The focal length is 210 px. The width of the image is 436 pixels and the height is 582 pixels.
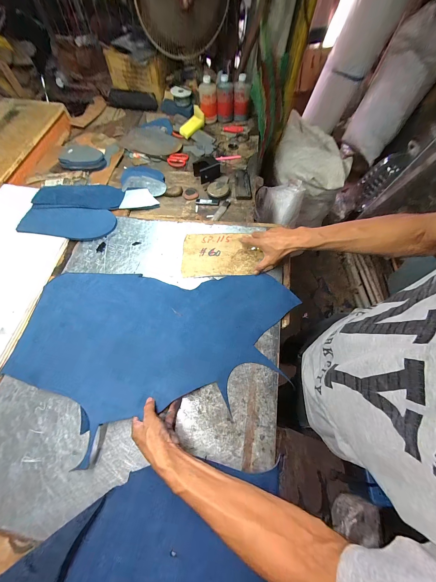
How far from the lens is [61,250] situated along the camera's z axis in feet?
2.109

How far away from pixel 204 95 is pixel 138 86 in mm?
336

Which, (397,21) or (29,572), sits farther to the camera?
(397,21)

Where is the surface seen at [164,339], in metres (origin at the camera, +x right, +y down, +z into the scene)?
(-0.131, 0.119, 0.516)

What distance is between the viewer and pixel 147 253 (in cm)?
63.3

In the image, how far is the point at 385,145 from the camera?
155.2cm

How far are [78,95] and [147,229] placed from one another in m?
1.003

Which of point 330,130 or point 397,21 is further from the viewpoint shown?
point 330,130

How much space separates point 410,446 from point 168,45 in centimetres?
143.5

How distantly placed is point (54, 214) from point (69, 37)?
1.226 meters

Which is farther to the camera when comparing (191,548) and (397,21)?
(397,21)

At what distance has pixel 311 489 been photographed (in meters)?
1.079

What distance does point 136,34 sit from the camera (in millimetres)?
1059

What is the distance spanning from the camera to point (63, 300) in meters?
0.567

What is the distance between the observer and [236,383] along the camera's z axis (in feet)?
1.537

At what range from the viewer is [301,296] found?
157.3 cm

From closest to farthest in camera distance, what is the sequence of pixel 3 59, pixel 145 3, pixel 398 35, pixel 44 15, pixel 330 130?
pixel 145 3
pixel 3 59
pixel 44 15
pixel 398 35
pixel 330 130

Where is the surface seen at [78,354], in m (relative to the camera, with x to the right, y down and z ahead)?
(-0.329, 0.150, 0.495)

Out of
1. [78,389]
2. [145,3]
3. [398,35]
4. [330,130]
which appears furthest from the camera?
[330,130]

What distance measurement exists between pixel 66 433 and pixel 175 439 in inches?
9.92

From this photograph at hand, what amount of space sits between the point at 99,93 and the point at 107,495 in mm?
1584

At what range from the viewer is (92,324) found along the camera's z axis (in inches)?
21.02

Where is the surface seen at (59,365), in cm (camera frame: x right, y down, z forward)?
(-36.5, 17.1, 48.3)
